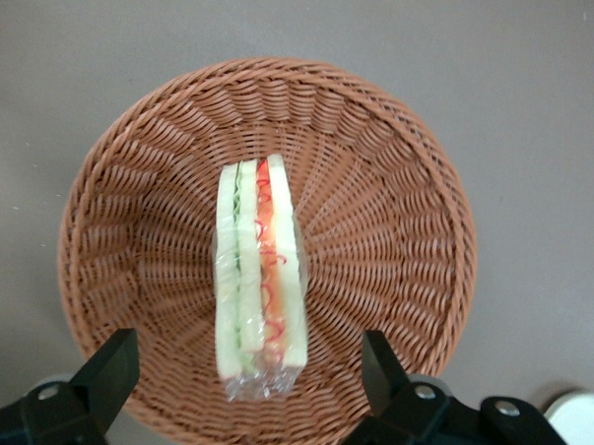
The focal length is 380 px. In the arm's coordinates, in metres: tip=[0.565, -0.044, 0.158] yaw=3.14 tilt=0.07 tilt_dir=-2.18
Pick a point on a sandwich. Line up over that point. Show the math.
Sandwich: at (259, 273)
Going straight down, the gripper lands at: (255, 299)
Error right in the picture ~ 0.002 m
Error up in the picture ~ 0.012 m
Picture right, in the arm's axes = (cos(yaw), sin(yaw)) = (cos(3.14), sin(3.14)) = (-1.000, 0.002)
Picture up, in the arm's axes = (-sin(yaw), cos(yaw)) = (-0.002, -1.000)
Move = error right * picture right + error up * picture up = 0.002 * (-1.000, 0.002) + 0.012 * (-0.002, -1.000) = (-0.002, -0.012) m
Goal = tip + move = (0.565, -0.044) + (-0.002, -0.012) = (0.563, -0.056) m
Distance to move = sqrt((-0.002)**2 + (-0.012)**2) = 0.012 m
Lined up before the move (within 0.02 m)? 0.012 < 0.02, so yes
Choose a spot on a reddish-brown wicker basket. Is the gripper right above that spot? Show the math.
Reddish-brown wicker basket: at (388, 219)
Going straight down, the gripper lands at: (255, 299)
Error right in the picture ~ 0.105 m
Error up in the picture ~ 0.032 m
Picture right, in the arm's axes = (cos(yaw), sin(yaw)) = (cos(3.14), sin(3.14)) = (-1.000, 0.002)
Picture up, in the arm's axes = (-sin(yaw), cos(yaw)) = (-0.002, -1.000)
Move = error right * picture right + error up * picture up = 0.105 * (-1.000, 0.002) + 0.032 * (-0.002, -1.000) = (-0.105, -0.032) m
Goal = tip + move = (0.565, -0.044) + (-0.105, -0.032) = (0.460, -0.076) m
Distance to move = sqrt((-0.105)**2 + (-0.032)**2) = 0.110 m
Lined up (within 0.02 m)? 0.110 >= 0.02, so no
